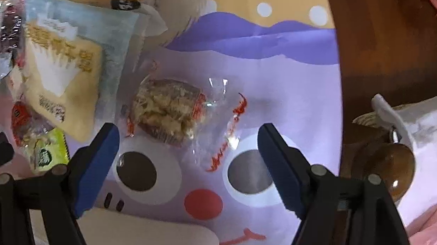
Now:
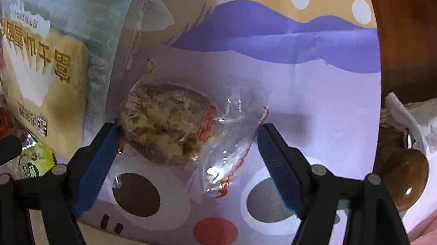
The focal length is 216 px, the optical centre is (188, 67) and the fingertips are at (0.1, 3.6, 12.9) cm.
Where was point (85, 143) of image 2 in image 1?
[93, 132]
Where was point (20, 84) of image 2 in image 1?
[42, 79]
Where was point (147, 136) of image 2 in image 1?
[153, 117]
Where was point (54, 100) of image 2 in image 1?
[74, 90]
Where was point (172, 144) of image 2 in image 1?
[173, 122]
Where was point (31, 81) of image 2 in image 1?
[55, 75]
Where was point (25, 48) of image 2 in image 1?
[50, 48]
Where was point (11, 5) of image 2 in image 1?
[38, 13]
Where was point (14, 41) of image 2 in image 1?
[39, 43]
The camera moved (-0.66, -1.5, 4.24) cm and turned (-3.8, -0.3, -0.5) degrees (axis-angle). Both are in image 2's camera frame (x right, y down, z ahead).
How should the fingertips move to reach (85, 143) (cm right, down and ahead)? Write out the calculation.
Same point in image 1: (93, 132)
Lens distortion: too large to triangulate
Depth by eye ~ 13.7 cm
Right of the camera ~ -7.4 cm
Down from the camera ~ 5.5 cm
Offset = (right, down, depth) - fingertips = (-7.4, 5.5, 13.7) - (0.1, 3.6, 12.9) = (-7.5, 1.9, 0.8) cm
Between the fingers? no
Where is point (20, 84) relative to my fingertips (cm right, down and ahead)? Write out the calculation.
Same point in image 1: (42, 79)
Lens distortion: too large to triangulate
Depth by eye ~ 13.1 cm
Right of the camera ~ -13.1 cm
Down from the camera ~ 1.3 cm
Offset = (right, down, depth) - fingertips = (-13.1, 1.3, 13.1) - (0.1, 3.6, 12.9) = (-13.2, -2.3, 0.2) cm
Between the fingers? no
